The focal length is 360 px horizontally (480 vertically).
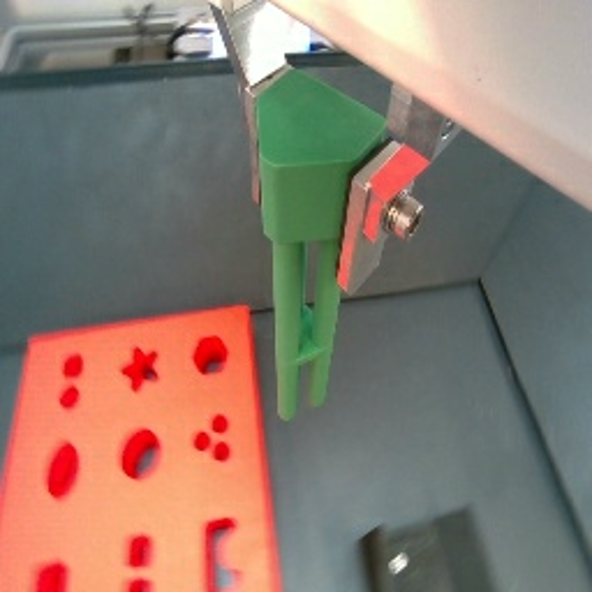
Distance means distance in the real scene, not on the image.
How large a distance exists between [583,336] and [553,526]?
0.506 ft

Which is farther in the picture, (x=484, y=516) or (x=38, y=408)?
(x=484, y=516)

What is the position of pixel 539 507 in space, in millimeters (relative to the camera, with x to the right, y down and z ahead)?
(264, 165, 377)

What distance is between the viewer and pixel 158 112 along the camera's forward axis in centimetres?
38.9

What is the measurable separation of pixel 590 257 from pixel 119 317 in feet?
1.770

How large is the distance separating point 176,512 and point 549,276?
1.477 feet

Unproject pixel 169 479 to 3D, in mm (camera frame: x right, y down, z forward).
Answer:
(-108, 123, 327)

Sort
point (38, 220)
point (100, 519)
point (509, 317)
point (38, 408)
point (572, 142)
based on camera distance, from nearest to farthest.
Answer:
point (572, 142), point (100, 519), point (38, 408), point (38, 220), point (509, 317)

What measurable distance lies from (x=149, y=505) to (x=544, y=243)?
19.10 inches

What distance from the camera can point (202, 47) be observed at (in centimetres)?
61.8

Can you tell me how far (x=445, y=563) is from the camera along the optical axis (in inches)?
13.61

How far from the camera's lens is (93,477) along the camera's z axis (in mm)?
325

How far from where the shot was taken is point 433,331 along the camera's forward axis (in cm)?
45.8

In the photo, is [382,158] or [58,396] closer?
[382,158]

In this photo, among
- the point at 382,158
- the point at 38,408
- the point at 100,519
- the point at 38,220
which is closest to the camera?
the point at 382,158

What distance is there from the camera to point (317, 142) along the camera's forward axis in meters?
0.117

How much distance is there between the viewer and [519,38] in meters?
0.061

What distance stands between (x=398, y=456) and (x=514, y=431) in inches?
5.49

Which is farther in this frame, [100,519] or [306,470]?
[306,470]

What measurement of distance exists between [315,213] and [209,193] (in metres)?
0.315

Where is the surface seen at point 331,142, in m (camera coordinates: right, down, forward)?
(0.014, -0.038, 0.117)

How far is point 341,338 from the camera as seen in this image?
0.449 meters

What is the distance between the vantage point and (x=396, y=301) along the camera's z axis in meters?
0.474
